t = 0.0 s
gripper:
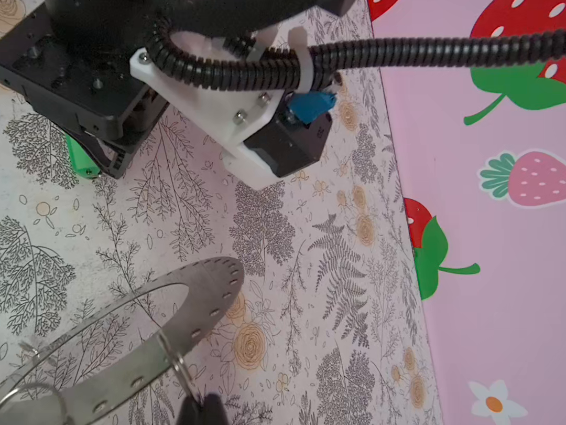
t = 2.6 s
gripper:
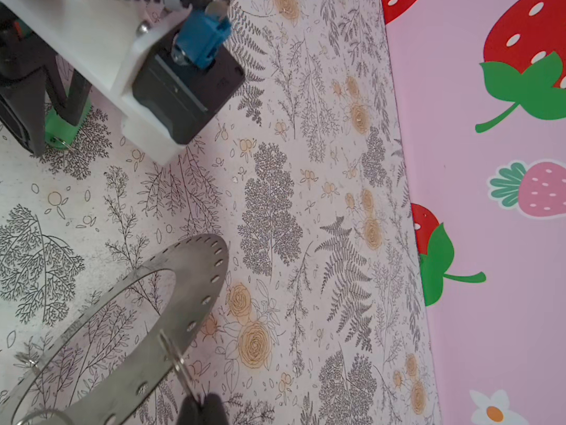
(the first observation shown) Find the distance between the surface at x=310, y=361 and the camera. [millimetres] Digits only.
383
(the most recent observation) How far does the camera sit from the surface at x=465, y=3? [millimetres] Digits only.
584
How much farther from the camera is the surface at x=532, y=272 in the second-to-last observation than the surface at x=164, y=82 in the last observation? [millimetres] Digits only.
412
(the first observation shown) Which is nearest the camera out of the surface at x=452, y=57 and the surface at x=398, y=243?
surface at x=452, y=57
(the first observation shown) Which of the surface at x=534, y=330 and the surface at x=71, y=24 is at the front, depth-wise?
surface at x=71, y=24
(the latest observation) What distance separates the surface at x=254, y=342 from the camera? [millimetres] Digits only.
328
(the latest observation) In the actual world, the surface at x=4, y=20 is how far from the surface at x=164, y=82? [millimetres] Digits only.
64
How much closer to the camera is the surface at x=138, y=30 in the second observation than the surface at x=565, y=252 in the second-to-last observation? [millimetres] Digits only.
398
